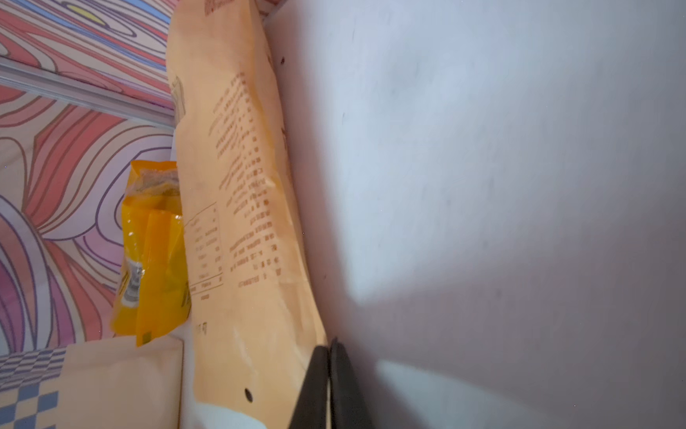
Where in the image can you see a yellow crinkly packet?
(151, 251)

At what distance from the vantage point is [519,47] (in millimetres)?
65

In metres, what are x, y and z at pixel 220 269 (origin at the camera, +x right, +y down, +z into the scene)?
(-0.071, 0.030, 0.148)

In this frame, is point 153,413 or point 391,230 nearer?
point 391,230

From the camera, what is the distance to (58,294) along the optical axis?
18.53 inches

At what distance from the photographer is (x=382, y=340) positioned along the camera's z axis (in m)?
0.09

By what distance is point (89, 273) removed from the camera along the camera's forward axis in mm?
499

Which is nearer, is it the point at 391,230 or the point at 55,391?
the point at 391,230

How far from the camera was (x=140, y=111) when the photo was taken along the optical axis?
506 millimetres

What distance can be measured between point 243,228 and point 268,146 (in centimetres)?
4.0

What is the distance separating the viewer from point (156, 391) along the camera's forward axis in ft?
0.83

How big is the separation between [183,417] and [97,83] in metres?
0.54

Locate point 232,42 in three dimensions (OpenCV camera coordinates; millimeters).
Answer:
(-59, -86, 135)

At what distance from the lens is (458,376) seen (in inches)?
2.72

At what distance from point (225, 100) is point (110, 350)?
283 millimetres

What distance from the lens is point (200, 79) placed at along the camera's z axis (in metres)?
0.16

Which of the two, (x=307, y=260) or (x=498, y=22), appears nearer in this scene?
(x=498, y=22)

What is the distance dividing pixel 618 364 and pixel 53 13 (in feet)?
1.65
